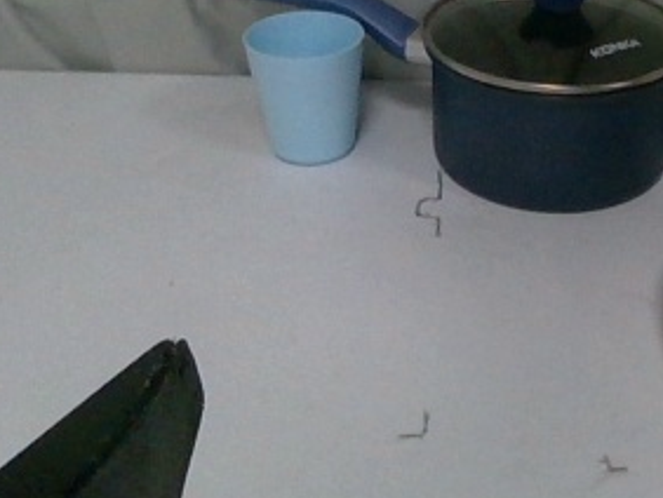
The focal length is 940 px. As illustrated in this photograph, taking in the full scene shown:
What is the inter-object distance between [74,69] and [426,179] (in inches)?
12.42

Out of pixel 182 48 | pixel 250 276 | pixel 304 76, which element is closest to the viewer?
pixel 250 276

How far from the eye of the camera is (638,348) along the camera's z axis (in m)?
0.464

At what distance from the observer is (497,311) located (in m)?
0.496

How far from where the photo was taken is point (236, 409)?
1.499 ft

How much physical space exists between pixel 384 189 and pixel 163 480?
509 millimetres

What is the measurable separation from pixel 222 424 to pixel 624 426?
0.603ft

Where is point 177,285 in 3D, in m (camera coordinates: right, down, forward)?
(-0.082, 0.019, 0.538)

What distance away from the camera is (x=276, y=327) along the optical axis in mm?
502

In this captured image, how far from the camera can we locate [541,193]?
55.8cm

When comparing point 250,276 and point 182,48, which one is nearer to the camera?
point 250,276

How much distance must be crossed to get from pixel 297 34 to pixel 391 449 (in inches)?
12.42

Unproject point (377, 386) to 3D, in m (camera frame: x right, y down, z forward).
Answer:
(0.023, 0.065, 0.460)

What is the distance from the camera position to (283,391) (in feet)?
1.520

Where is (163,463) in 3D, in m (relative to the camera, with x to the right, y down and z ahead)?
(-0.016, 0.021, 0.097)

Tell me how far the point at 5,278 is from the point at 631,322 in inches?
13.58

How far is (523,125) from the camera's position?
53.0cm

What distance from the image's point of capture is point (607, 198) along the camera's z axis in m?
0.562

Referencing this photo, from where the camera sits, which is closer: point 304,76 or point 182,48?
point 304,76

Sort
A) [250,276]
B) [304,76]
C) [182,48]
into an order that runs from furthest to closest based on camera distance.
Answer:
[182,48]
[304,76]
[250,276]

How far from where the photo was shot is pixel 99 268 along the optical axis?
55.6cm

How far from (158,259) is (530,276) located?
0.211 metres
